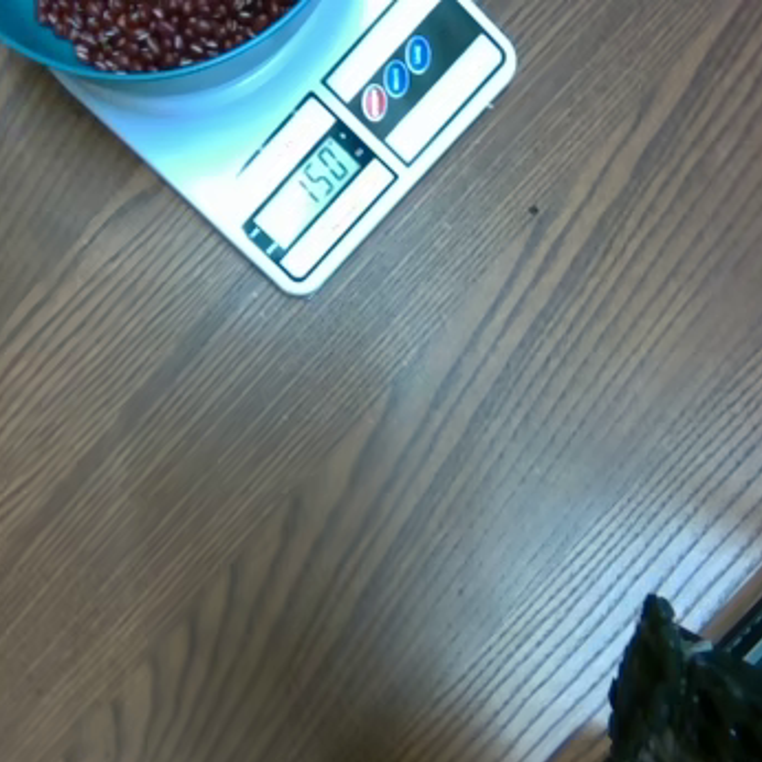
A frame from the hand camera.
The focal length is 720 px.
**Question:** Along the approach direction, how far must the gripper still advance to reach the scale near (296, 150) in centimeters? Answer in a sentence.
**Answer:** Moving straight along its axis, the tool tip reaches the level of the scale after 27.4 cm.

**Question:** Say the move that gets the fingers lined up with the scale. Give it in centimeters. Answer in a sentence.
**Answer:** In its own frame, the gripper should go toward the scale by 0.2 cm right and 3.0 cm up.

